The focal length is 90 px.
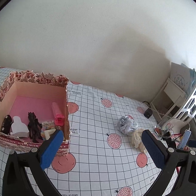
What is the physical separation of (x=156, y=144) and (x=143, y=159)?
0.323m

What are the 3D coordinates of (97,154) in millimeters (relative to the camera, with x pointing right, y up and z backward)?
(-2, -179, -253)

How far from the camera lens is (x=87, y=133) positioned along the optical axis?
0.994 feet

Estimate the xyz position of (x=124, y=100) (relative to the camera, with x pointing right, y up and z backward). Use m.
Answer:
(0.168, -0.017, -0.577)

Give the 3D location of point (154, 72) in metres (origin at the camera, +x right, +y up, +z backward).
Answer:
(0.414, 0.195, -0.580)

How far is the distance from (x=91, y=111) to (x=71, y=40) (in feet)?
1.312

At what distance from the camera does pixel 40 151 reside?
0.061 meters

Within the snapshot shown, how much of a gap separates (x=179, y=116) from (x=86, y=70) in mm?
756

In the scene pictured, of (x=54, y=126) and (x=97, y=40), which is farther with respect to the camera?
(x=97, y=40)

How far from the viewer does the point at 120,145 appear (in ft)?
1.015

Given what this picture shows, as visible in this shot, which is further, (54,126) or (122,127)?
(122,127)

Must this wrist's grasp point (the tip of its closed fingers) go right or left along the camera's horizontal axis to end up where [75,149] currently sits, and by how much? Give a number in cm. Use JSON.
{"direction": "left", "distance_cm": 7.5}

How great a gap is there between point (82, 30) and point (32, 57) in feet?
1.149

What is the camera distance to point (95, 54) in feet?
1.631

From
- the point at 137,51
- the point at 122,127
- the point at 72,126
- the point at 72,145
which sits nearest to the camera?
the point at 72,145

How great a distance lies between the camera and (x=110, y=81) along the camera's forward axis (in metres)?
0.613

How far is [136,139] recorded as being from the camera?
308mm

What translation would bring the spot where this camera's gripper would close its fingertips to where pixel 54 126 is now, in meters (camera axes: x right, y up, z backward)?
(-0.134, -0.038, -0.112)

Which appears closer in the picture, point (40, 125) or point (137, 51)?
point (40, 125)

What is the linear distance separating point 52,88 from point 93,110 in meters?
0.196

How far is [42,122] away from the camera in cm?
24.3

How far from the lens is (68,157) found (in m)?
0.214

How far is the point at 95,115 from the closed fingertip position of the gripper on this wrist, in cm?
25.9

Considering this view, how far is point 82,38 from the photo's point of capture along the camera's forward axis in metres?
0.434

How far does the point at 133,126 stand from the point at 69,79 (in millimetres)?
465

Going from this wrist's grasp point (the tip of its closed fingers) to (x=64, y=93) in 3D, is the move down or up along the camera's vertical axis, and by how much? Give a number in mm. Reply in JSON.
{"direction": "up", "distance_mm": 61}

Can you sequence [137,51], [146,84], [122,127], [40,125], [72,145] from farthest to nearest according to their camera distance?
[146,84] → [137,51] → [122,127] → [72,145] → [40,125]
